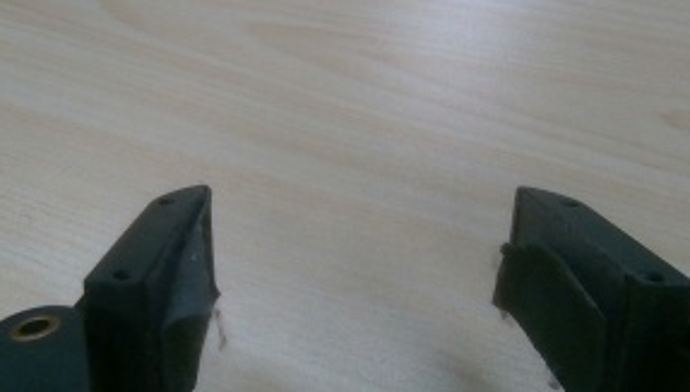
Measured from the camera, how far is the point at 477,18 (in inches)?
8.01

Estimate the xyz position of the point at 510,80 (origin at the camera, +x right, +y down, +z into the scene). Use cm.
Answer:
(5.7, -4.0, 18.4)

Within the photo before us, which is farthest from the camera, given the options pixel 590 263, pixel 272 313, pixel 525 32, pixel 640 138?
pixel 525 32

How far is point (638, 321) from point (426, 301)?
75 millimetres

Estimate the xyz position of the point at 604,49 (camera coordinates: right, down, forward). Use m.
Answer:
(0.092, -0.052, 0.190)

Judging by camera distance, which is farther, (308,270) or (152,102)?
(152,102)

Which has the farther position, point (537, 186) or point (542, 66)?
point (542, 66)

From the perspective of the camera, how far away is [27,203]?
162 mm

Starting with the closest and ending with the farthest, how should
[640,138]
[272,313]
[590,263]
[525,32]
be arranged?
[590,263], [272,313], [640,138], [525,32]

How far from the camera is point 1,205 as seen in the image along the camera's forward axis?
0.529ft

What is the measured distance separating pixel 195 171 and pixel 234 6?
8.6 cm

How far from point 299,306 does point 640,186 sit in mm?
106

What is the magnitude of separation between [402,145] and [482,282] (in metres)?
0.051

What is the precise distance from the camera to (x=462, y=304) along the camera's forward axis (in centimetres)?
14.0

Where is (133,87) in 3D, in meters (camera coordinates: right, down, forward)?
(-0.079, -0.041, 0.190)

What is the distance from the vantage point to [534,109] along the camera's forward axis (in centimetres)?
17.6

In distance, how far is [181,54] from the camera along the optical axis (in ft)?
0.654

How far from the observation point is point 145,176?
16.7cm

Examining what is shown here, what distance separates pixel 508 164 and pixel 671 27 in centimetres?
9.0

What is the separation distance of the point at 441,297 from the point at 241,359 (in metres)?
0.055

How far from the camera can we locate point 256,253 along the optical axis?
150 mm

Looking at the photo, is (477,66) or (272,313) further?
(477,66)

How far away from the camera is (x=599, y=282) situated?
7.4 centimetres
